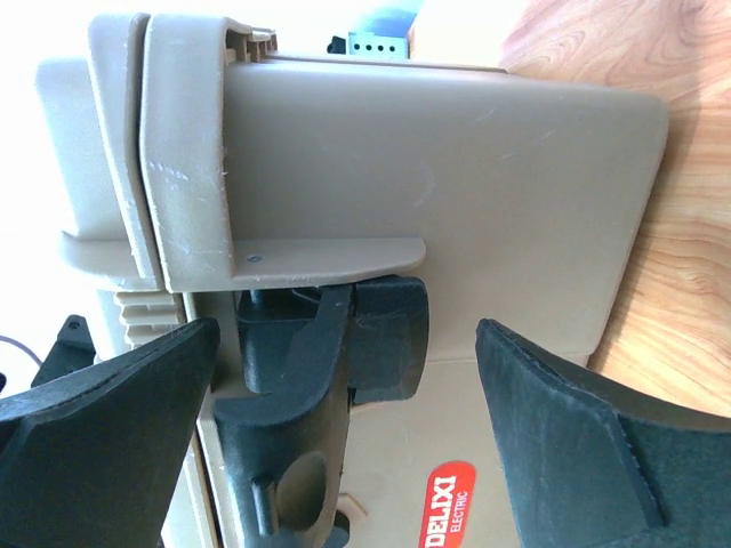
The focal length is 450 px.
(1) Is the red label left or right of the robot hand?
Solution: Right for the red label.
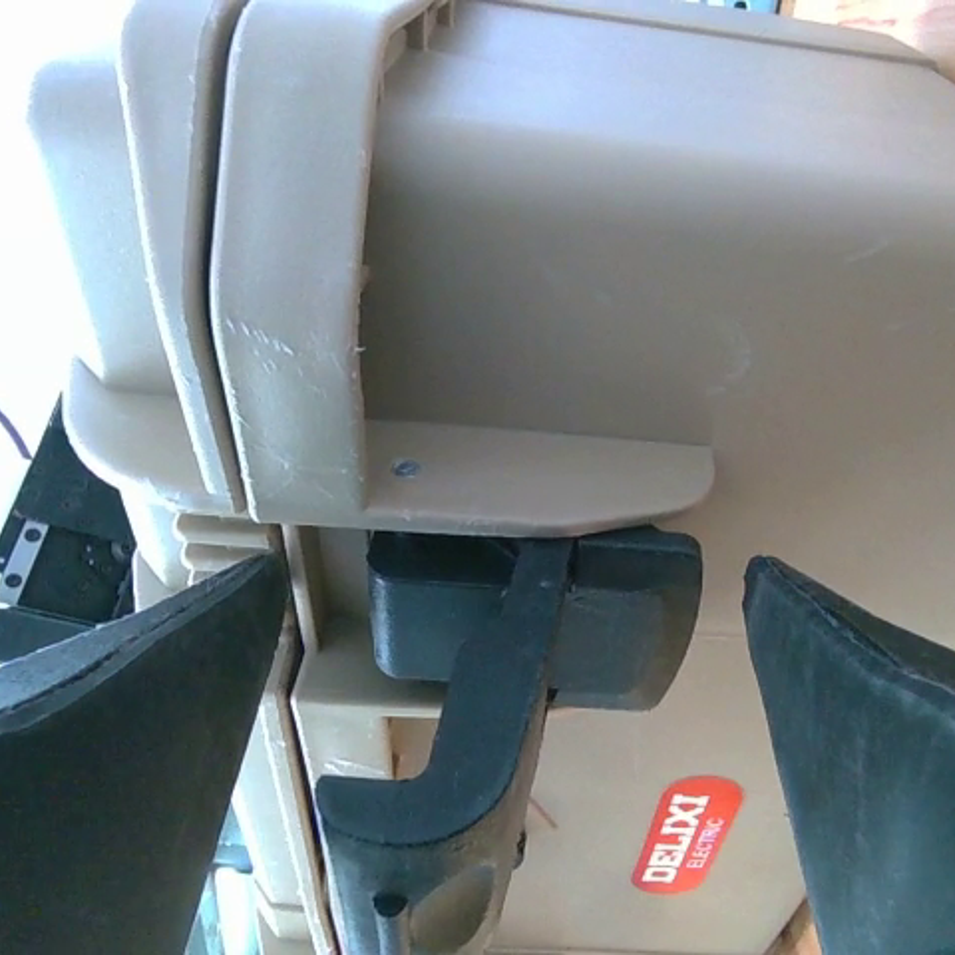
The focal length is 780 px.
(2) Is the red label left or right of the robot hand?
Solution: Right for the red label.
